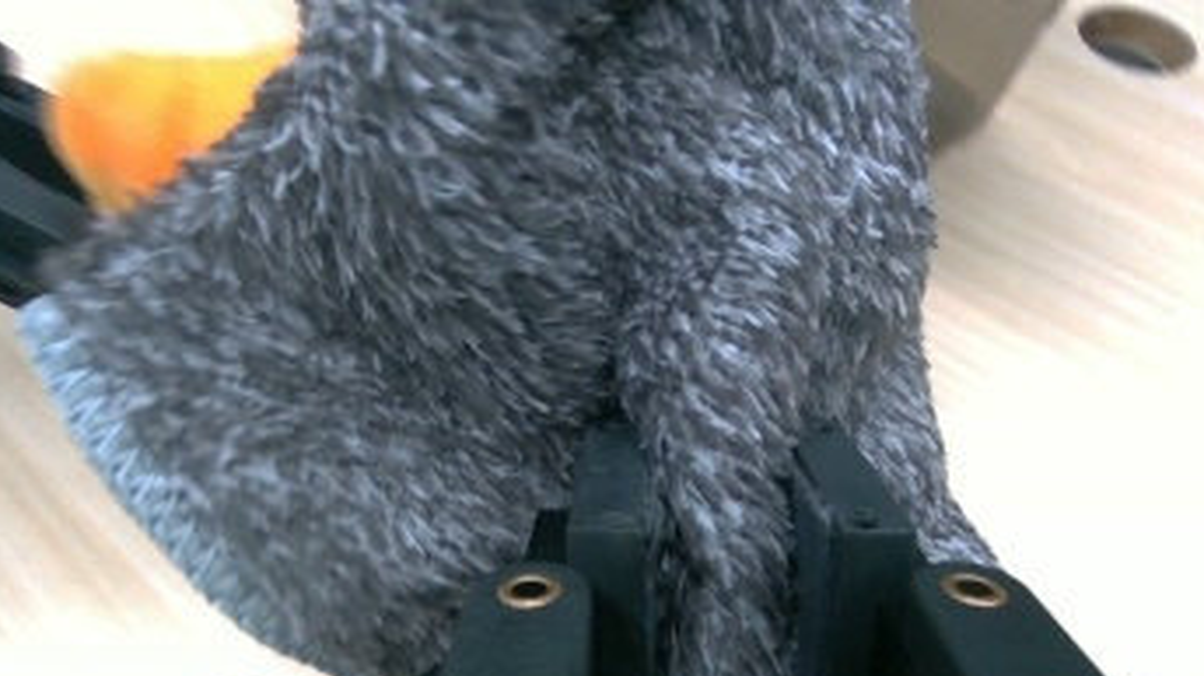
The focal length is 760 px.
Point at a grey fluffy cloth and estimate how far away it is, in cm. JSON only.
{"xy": [547, 211], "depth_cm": 9.2}
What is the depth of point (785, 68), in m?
0.095
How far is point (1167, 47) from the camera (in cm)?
32.8
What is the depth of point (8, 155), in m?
0.136
